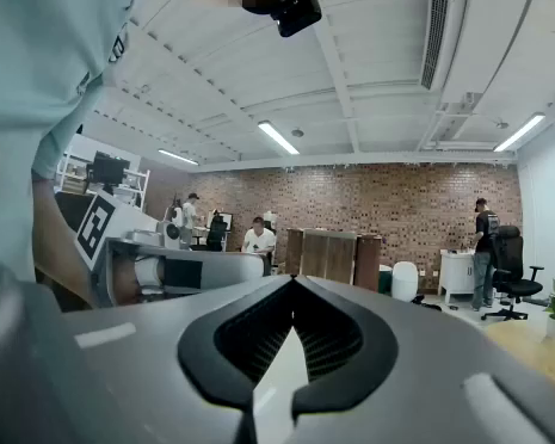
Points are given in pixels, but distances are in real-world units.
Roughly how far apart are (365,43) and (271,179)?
3411mm

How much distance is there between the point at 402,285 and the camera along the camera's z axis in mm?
2331

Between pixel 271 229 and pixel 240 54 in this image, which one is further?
pixel 271 229

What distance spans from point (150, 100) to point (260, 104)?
2.005m

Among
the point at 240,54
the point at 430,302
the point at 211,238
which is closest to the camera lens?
the point at 240,54

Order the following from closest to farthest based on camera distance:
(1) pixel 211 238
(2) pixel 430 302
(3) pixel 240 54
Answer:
(3) pixel 240 54 < (2) pixel 430 302 < (1) pixel 211 238

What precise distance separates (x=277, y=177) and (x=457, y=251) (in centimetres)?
404.1

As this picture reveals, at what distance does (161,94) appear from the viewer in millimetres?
2271

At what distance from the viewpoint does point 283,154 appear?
409.4 centimetres

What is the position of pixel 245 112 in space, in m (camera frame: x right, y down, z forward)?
(-0.579, -1.811, 2.693)

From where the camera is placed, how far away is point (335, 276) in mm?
2300

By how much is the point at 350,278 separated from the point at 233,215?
11.332 ft

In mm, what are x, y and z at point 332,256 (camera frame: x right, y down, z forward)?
(718, 464, 2339)

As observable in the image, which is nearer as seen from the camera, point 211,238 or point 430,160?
point 430,160

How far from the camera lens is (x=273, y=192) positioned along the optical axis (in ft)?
13.924

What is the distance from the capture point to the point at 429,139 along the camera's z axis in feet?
6.888

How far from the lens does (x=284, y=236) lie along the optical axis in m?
4.036

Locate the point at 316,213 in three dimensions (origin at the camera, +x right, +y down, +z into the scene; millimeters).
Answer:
(819, -178, 3714)

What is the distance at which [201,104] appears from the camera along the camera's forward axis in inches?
100.58

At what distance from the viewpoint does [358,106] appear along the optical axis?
7.013ft

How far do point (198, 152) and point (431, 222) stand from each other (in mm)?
5973

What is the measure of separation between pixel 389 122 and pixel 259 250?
2.969 m

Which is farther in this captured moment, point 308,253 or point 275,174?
point 275,174
